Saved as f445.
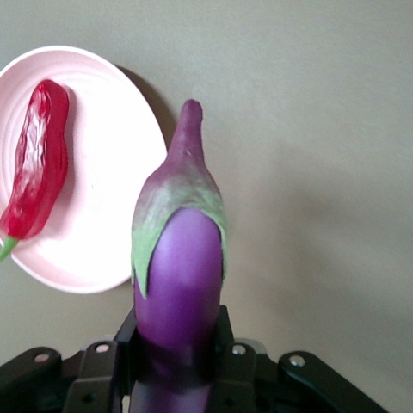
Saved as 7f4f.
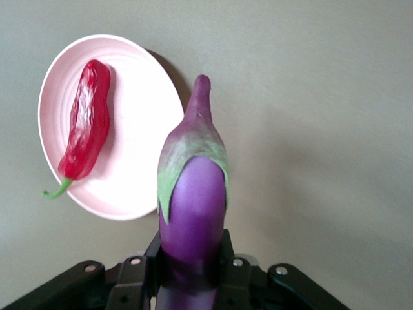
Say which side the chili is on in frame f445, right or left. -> left
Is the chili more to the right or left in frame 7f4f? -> left
